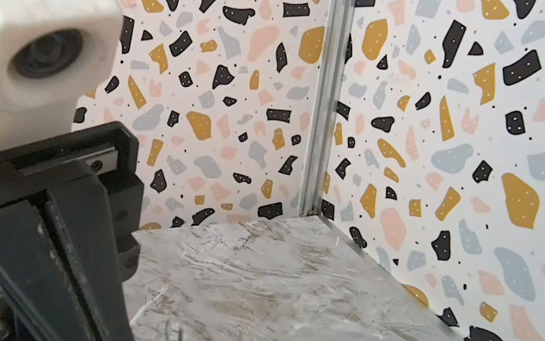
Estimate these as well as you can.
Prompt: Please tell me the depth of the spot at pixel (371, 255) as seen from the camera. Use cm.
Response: around 83.3 cm

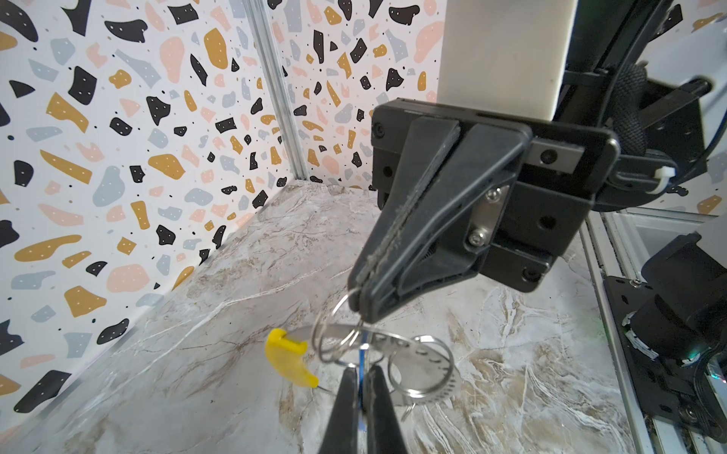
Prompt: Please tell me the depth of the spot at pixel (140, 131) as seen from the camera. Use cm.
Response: around 44.0 cm

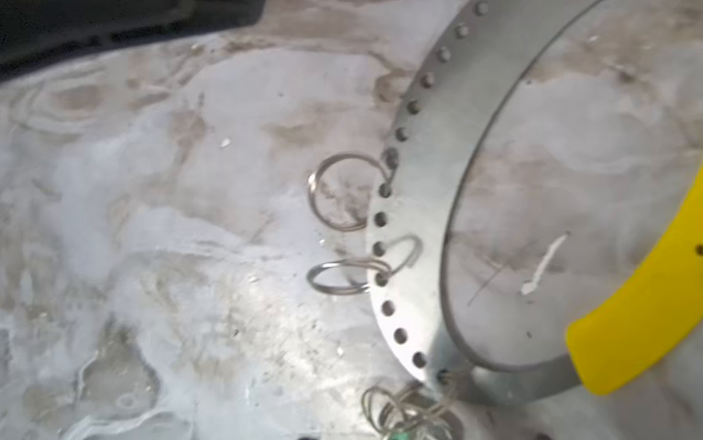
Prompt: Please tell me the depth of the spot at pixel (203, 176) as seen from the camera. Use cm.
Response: around 16.9 cm

